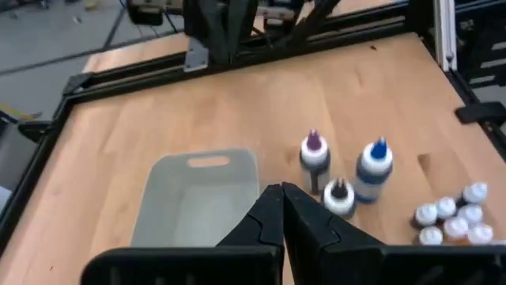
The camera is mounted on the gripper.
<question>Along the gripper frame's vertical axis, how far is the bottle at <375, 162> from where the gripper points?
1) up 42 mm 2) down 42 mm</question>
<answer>2</answer>
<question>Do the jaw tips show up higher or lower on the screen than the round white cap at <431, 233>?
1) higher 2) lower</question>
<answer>1</answer>
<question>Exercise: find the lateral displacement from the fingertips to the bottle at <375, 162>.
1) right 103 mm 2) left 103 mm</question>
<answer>1</answer>
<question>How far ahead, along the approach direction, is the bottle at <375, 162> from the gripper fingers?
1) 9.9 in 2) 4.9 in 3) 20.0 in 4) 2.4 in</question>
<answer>2</answer>
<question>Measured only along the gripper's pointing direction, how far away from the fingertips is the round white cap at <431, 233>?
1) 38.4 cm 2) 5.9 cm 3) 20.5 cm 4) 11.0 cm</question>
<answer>4</answer>
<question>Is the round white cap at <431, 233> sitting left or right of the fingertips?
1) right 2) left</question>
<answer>1</answer>
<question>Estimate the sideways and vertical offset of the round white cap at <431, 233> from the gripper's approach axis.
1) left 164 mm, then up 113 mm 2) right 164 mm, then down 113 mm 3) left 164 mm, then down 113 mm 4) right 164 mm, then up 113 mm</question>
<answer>2</answer>
